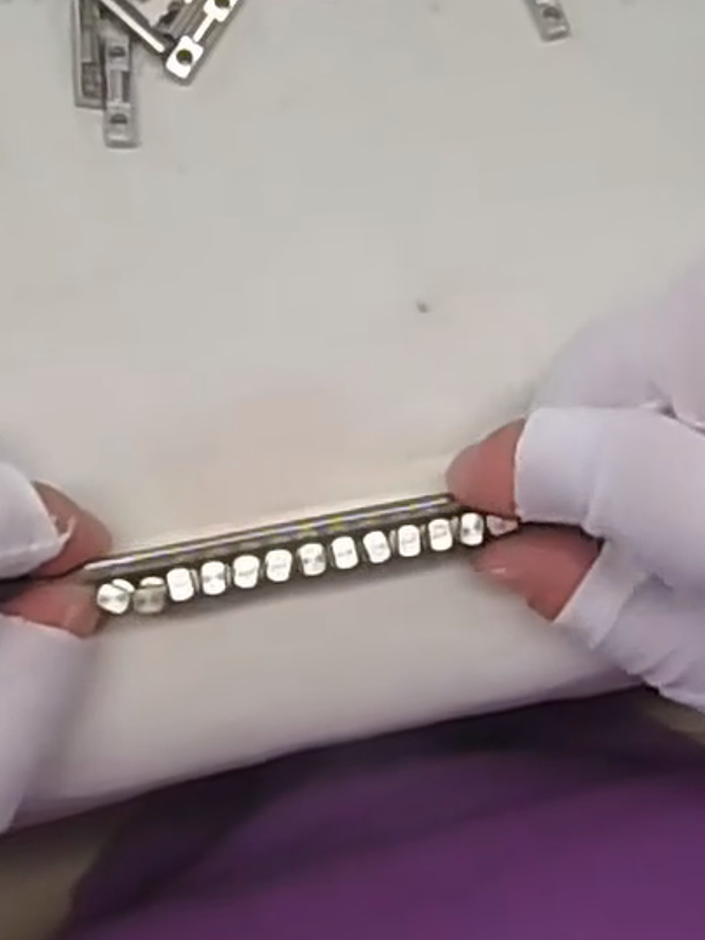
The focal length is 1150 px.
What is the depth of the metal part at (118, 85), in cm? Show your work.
Endpoints: (113, 22), (117, 149)
Physical span ≈ 2.6 cm
Span in pixels = √((117 − 113)² + (149 − 22)²) = 127 px
Depth = focal length × physical span / span in pixels = 1150 × 2.6 / 127 = 23.5 cm
